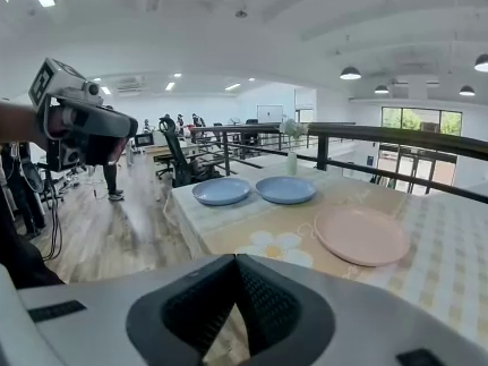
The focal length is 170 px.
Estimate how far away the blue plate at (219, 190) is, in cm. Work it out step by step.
Physical size ≈ 24.2 cm
Edges: (193, 192), (249, 192)
Size in the image = 249 − 193 = 56 px
Depth = focal length × physical size ÷ size in the image = 170 × 24.2 ÷ 56 = 73.5 cm
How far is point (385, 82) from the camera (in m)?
4.037
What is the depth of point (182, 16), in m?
2.452
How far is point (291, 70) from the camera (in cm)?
421.2
